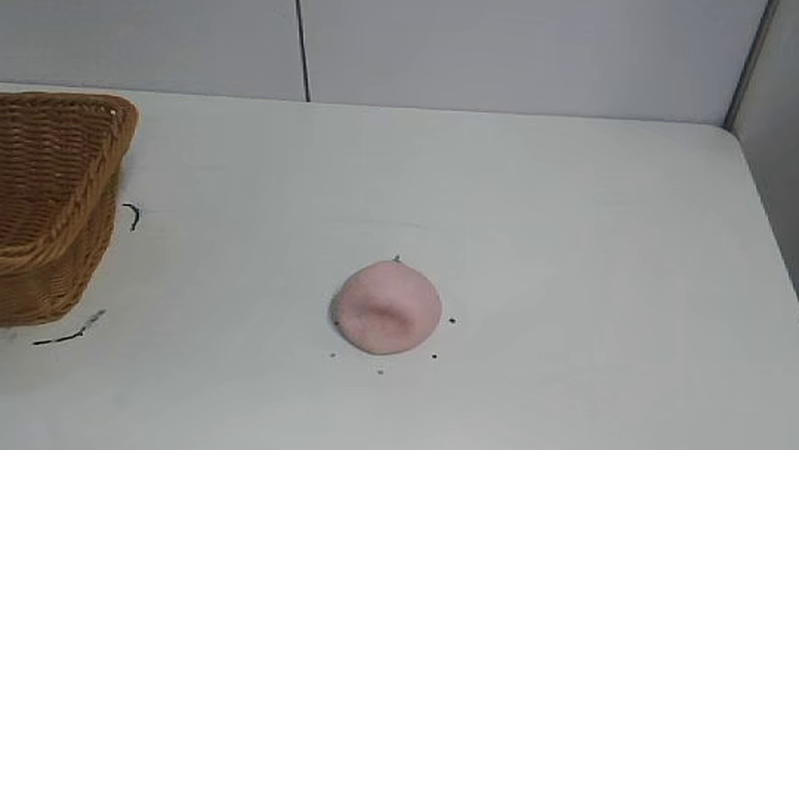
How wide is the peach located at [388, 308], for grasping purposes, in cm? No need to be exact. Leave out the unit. 6
